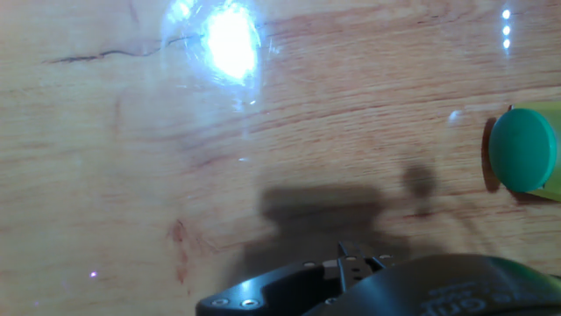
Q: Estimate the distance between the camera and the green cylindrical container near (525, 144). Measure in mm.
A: 275 millimetres
